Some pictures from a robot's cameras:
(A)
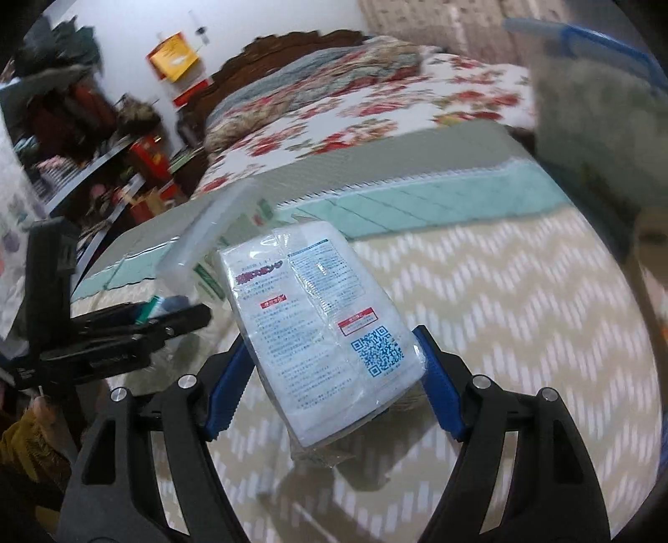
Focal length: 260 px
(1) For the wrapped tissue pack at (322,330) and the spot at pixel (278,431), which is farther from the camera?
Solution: The spot at pixel (278,431).
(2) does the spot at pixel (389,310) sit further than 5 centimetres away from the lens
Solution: Yes.
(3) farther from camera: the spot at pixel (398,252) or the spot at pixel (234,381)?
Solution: The spot at pixel (398,252).
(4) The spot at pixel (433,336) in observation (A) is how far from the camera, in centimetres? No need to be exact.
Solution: About 14 centimetres.
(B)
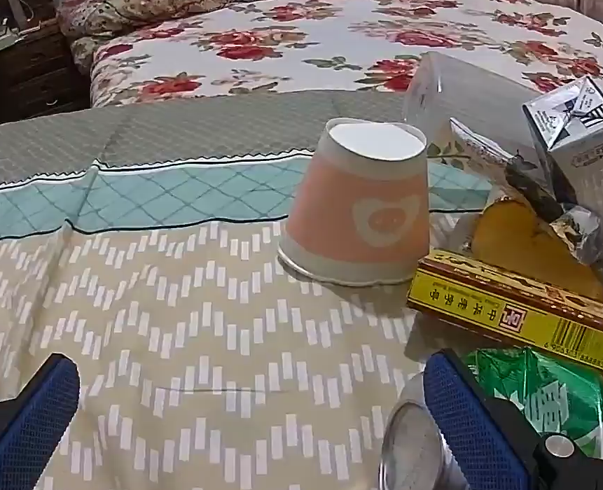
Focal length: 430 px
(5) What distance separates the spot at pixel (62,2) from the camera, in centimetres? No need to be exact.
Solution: About 124 centimetres.
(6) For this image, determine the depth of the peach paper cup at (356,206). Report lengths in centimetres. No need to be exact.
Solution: About 21 centimetres.
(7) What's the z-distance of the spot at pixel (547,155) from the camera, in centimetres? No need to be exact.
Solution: About 18 centimetres.
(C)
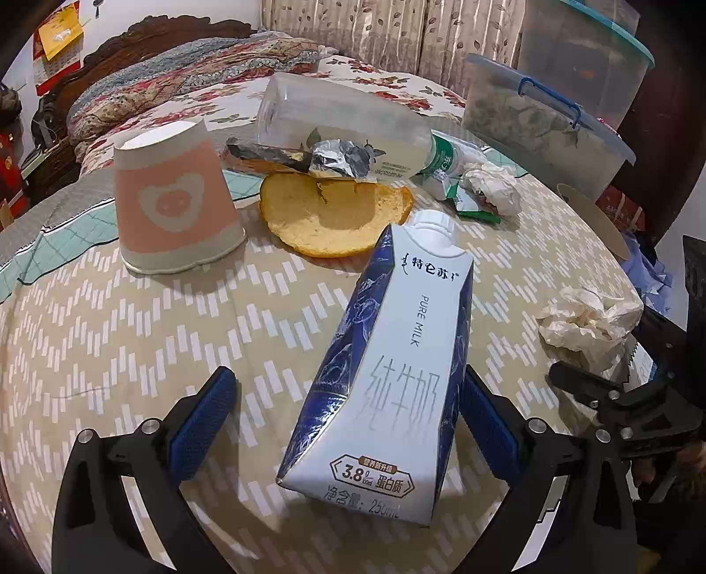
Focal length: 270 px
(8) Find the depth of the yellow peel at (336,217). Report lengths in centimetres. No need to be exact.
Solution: About 17 centimetres.
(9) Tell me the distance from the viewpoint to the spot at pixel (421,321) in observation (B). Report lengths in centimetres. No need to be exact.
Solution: About 23 centimetres.
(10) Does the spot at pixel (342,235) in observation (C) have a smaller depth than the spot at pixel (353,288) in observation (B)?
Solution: Yes.
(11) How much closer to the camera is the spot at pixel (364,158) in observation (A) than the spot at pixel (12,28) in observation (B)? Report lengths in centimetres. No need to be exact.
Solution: 106 centimetres.
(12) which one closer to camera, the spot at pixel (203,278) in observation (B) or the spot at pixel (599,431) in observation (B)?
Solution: The spot at pixel (599,431) in observation (B).
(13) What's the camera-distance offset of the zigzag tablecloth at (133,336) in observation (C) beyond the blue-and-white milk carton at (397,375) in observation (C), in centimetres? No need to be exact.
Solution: About 4 centimetres.
